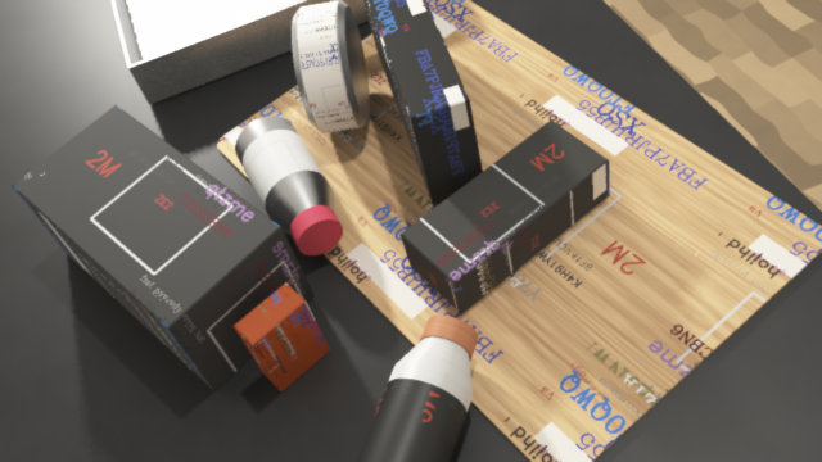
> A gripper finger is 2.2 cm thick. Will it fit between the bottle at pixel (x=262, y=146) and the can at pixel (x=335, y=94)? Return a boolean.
false
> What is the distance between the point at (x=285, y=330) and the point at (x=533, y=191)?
16.5 cm
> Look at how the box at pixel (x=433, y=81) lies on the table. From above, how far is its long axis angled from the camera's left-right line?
75 deg
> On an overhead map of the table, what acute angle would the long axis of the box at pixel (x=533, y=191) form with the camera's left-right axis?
39 deg
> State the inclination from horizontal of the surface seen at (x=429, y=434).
38 deg
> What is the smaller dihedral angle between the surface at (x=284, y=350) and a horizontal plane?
90 deg
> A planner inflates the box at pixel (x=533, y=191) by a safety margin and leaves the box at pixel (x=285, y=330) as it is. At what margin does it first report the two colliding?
7.1 cm
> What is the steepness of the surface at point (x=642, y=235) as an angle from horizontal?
0 deg
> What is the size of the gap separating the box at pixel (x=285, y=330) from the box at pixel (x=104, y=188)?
1.4 cm
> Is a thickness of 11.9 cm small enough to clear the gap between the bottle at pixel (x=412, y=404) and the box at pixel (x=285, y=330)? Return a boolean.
false
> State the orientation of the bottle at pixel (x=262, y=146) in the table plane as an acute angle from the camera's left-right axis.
63 deg
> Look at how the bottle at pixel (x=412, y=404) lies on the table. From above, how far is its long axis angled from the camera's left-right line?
70 deg
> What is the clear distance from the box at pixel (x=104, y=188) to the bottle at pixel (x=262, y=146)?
1.1 cm
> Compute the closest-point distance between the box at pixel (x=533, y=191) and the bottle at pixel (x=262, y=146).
4.3 cm
